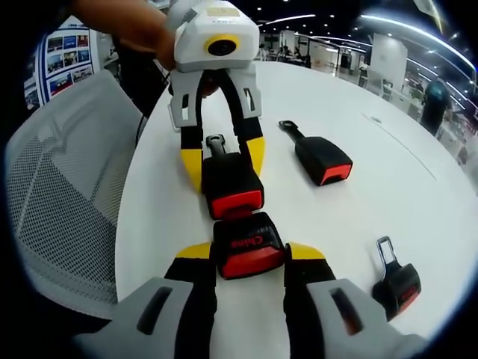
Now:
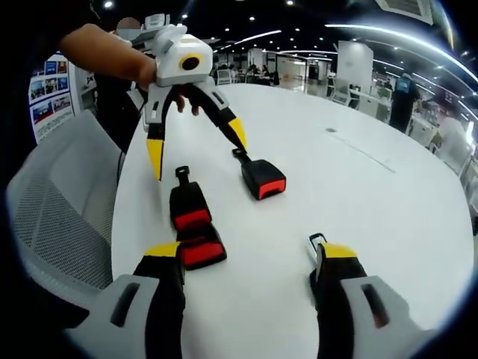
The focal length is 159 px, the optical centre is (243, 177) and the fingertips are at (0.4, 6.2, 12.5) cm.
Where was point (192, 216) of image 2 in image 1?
[238, 199]
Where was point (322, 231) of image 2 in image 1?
[388, 234]
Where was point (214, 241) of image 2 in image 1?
[274, 243]
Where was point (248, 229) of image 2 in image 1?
[309, 223]
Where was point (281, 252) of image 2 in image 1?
[348, 256]
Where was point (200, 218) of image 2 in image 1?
[249, 201]
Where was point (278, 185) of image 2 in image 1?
[343, 170]
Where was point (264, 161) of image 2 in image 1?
[322, 139]
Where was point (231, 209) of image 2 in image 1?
[286, 194]
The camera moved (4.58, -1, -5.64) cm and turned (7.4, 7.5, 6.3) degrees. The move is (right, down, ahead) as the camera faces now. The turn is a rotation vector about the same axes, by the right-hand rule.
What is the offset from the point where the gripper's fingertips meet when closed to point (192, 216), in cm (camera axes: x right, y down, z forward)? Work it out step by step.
Match in image 1: (238, 199)
Lens distortion: too large to triangulate
Depth by eye ≈ 18.7 cm
Right of the camera ≈ -6.4 cm
Down from the camera ≈ 4.9 cm
From the fingertips = (right, down, depth) - fingertips = (-6.4, 4.9, 18.7) - (0.4, 6.2, 12.5) = (-6.8, -1.3, 6.2) cm
Would closing now pinch that exact spot? no
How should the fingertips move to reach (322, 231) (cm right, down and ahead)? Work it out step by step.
Match in image 1: (388, 234)
Lens distortion: too large to triangulate
Depth by eye ≈ 18.8 cm
Right of the camera ≈ 10.7 cm
Down from the camera ≈ 7.4 cm
From the fingertips = (right, down, depth) - fingertips = (10.7, 7.4, 18.8) - (0.4, 6.2, 12.5) = (10.3, 1.2, 6.3) cm
Would closing now pinch that exact spot? no
